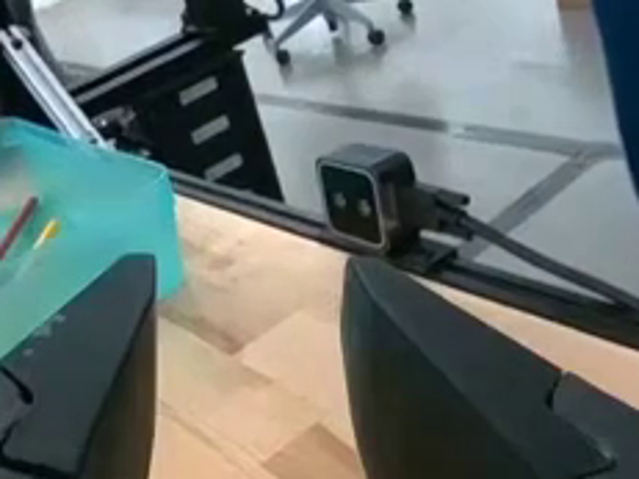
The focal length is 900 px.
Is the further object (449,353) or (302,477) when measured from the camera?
(302,477)

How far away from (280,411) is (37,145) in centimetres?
33.5

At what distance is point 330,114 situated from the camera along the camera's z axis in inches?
122.15

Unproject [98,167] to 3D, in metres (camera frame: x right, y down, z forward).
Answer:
(-0.142, -0.046, 0.559)

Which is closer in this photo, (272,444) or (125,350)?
(125,350)

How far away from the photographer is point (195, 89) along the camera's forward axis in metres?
0.882

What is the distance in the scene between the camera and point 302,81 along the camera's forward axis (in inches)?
136.28

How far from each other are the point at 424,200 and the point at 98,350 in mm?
385

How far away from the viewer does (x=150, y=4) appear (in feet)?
15.832

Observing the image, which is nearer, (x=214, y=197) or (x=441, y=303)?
(x=441, y=303)

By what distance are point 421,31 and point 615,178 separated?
1534 mm

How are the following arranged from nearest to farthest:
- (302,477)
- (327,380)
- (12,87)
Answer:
(302,477) < (327,380) < (12,87)

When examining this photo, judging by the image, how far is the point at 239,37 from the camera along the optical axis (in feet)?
2.998

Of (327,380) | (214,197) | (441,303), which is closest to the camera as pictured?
(441,303)

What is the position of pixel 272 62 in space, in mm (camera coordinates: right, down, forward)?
(-207, -754, 3779)

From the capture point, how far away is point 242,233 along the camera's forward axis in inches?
21.44

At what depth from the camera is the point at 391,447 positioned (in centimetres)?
9.2

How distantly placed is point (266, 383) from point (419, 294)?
12.86 inches

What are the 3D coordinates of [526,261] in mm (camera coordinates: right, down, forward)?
(97, 9, 453)

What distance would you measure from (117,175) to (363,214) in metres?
0.164

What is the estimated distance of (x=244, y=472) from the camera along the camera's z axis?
14.42 inches

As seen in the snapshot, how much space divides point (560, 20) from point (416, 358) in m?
3.447

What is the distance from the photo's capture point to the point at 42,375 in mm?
72
